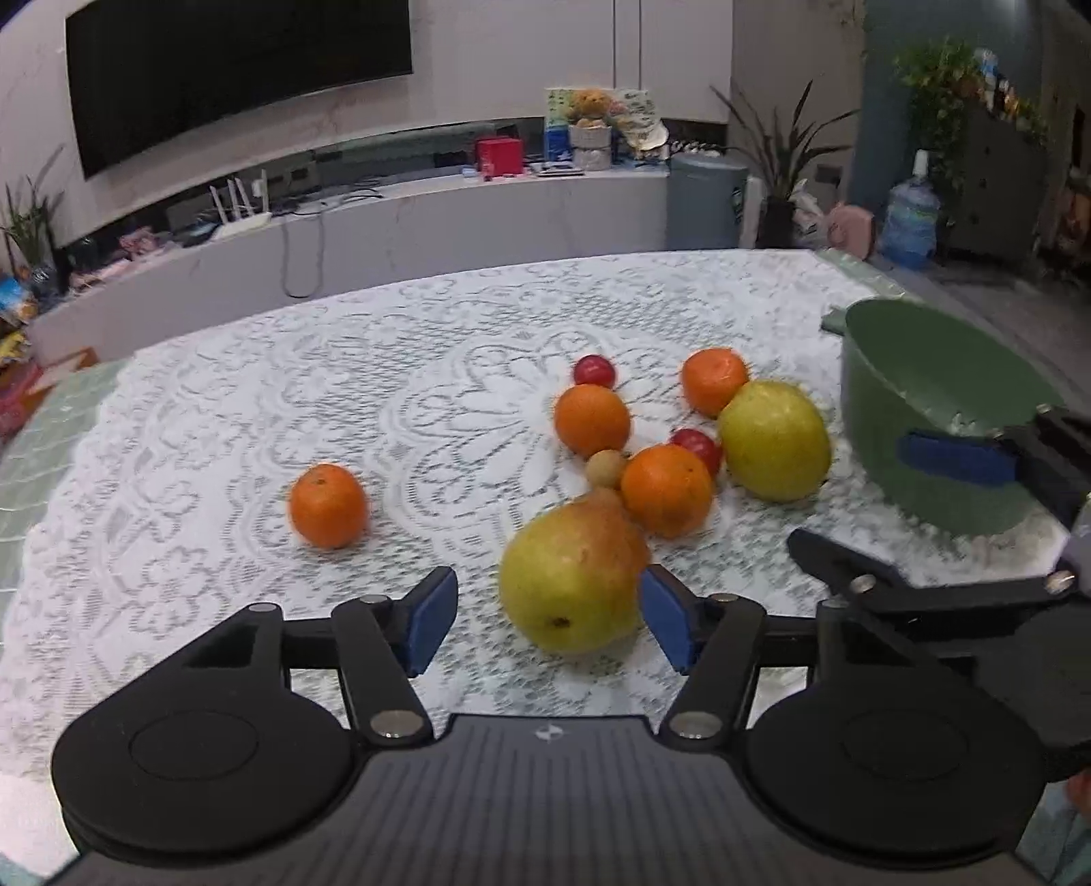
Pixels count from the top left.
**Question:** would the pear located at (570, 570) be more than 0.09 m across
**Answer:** no

